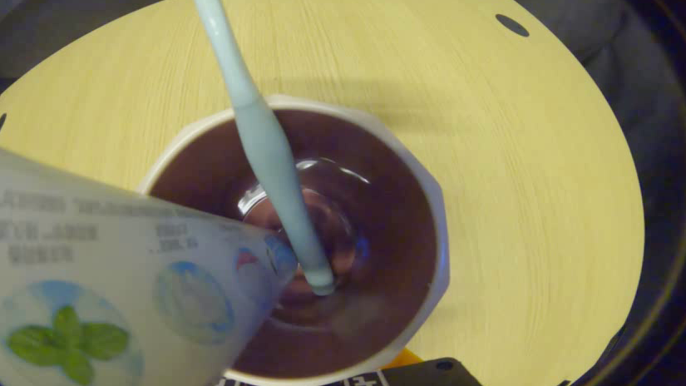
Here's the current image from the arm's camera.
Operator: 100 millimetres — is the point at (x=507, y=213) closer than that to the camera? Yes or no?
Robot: no
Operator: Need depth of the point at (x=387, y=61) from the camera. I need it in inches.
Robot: Its depth is about 8.9 inches.
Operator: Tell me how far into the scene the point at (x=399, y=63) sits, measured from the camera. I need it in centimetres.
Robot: I'd say 22.8 centimetres.
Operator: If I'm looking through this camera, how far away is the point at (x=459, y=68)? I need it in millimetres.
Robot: About 236 millimetres.
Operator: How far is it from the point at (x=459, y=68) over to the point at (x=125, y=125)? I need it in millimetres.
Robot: The distance is about 318 millimetres.
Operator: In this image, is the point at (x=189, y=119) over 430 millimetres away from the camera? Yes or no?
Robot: no
